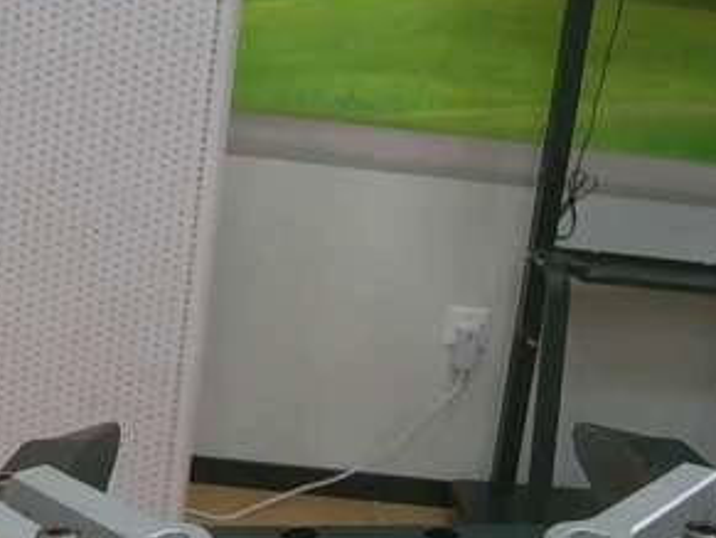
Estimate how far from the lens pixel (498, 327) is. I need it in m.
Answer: 2.01 m
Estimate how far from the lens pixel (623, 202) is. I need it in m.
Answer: 1.98 m
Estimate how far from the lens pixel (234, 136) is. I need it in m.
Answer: 1.86 m
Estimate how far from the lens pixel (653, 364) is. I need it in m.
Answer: 2.06 m
